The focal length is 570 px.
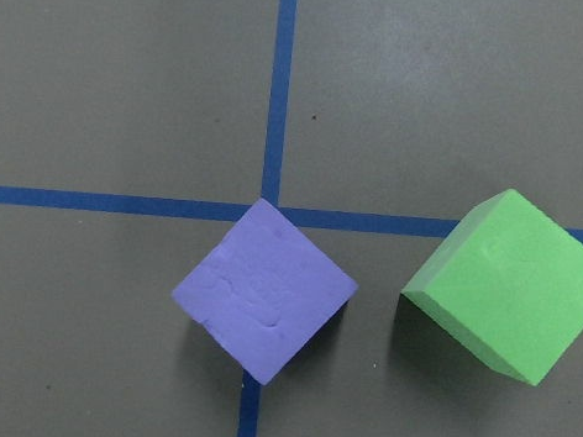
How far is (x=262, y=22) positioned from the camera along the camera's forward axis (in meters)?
0.326

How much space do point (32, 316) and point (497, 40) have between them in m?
0.298

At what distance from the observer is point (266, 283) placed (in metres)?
0.249

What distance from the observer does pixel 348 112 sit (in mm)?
317

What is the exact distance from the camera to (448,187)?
0.309 m

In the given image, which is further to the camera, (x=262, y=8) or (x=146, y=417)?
(x=262, y=8)

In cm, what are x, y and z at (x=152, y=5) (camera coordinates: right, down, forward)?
(-8.1, -12.4, 33.1)

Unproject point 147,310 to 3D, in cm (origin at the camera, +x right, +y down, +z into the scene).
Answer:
(-7.8, 5.0, 30.8)

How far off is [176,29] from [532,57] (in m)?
0.200

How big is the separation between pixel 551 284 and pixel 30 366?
266 mm

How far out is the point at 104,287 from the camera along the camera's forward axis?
31.1 cm

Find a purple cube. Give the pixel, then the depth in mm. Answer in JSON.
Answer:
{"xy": [266, 290], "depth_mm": 248}

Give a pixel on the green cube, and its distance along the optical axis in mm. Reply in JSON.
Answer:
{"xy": [510, 284], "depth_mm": 242}

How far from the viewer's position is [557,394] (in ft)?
0.956

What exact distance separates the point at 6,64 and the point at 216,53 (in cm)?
12.3

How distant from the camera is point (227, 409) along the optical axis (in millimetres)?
299

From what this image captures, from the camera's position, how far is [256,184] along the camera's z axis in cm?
31.4

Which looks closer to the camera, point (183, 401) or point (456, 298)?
point (456, 298)

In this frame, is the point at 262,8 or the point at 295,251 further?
the point at 262,8
